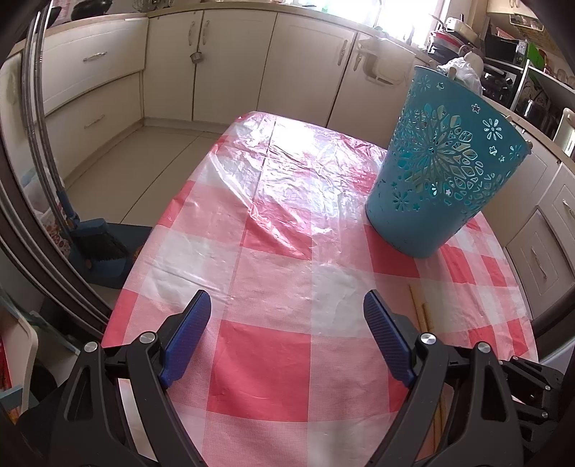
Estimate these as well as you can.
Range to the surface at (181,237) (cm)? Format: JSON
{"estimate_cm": 15.0}
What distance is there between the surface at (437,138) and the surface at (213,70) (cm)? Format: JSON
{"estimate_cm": 114.7}
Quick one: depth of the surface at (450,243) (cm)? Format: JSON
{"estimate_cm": 23.1}
